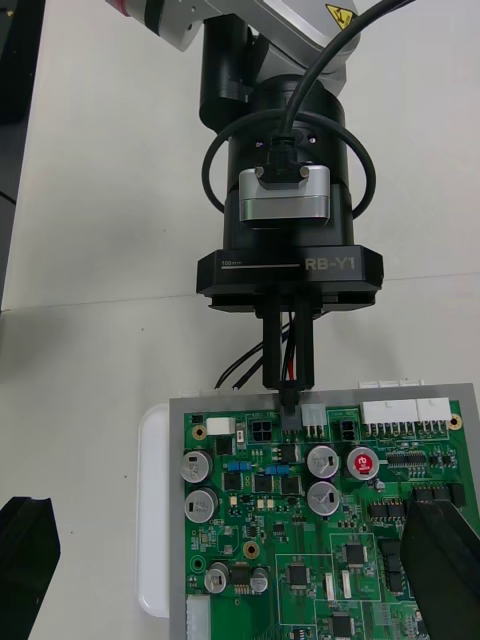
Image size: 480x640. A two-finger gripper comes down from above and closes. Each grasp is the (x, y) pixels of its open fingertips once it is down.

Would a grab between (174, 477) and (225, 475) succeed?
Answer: Yes

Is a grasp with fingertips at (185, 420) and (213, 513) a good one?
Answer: No

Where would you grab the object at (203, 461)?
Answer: [[169, 465], [230, 465]]

